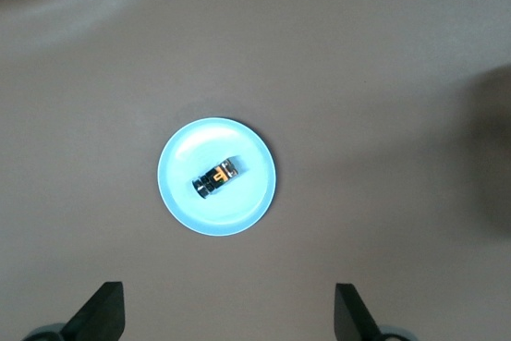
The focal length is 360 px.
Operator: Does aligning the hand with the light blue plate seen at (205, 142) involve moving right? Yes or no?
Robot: No
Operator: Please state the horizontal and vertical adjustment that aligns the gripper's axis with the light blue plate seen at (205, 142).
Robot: Left 6.3 centimeters / up 6.6 centimeters
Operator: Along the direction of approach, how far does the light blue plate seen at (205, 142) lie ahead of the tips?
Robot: 40.1 centimeters
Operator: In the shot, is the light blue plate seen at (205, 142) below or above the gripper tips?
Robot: Above
